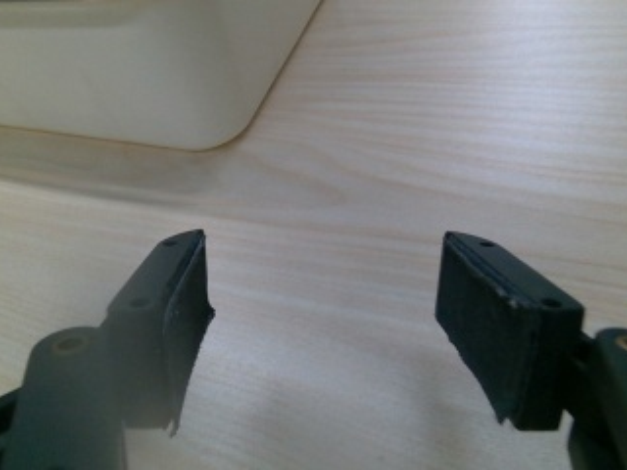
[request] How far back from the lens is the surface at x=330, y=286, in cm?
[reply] ~15 cm.
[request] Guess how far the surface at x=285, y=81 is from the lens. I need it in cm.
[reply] ~22 cm.
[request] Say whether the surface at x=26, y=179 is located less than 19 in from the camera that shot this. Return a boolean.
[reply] True
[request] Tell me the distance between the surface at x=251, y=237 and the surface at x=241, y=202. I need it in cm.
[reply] ~2 cm.
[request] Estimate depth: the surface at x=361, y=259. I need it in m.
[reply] ~0.15 m.
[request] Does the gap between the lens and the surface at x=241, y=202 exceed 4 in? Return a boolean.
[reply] True
